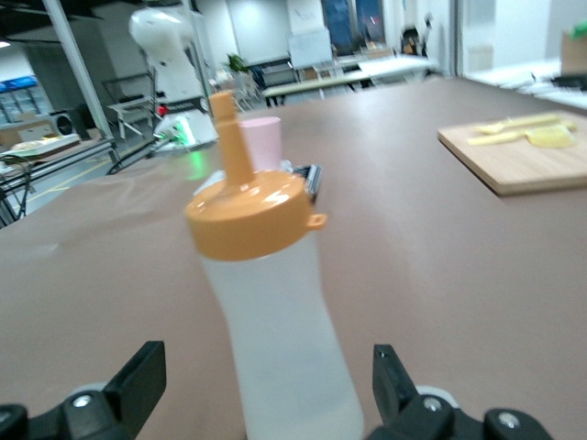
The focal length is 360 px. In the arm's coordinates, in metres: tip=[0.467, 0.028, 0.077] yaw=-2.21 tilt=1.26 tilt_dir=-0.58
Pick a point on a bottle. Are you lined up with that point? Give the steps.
Bottle: pixel (253, 222)
Going straight down, the gripper lands at: (272, 350)
Offset right in the image: about 0.009 m (measured in the arm's xy plane; from this camera angle, the point appears left of the landing spot)
Offset up in the image: about -0.009 m (measured in the arm's xy plane; from this camera angle, the point appears above the landing spot)
Image right, in the arm's axes = (cos(yaw), sin(yaw)) = (cos(-2.21), sin(-2.21)) = (-0.597, -0.803)
Image up, in the arm's axes = (-sin(yaw), cos(yaw)) = (0.803, -0.597)
Move = offset right * image right + offset up * image up = 0.009 * (-0.597, -0.803) + (-0.009) * (0.803, -0.597) = (-0.013, -0.002) m
Target = tip + move = (0.467, 0.028) + (-0.013, -0.002) = (0.454, 0.026) m
Distance to move = sqrt((-0.013)^2 + (-0.002)^2) = 0.013 m
Lined up (within 0.02 m)? 0.013 < 0.02, so yes
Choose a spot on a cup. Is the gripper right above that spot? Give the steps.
Cup: pixel (261, 132)
Going straight down, the gripper lands at: (272, 350)
Offset right in the image: about -0.030 m
Offset up in the image: about 0.436 m
Image right, in the arm's axes = (cos(yaw), sin(yaw)) = (cos(-2.21), sin(-2.21)) = (-0.597, -0.803)
Image up, in the arm's axes = (-sin(yaw), cos(yaw)) = (0.803, -0.597)
Move = offset right * image right + offset up * image up = -0.030 * (-0.597, -0.803) + 0.436 * (0.803, -0.597) = (0.368, -0.236) m
Target = tip + move = (0.467, 0.028) + (0.368, -0.236) = (0.835, -0.208) m
Distance to move = sqrt(0.368^2 + (-0.236)^2) = 0.437 m
Lined up (within 0.02 m)? 0.437 >= 0.02, so no
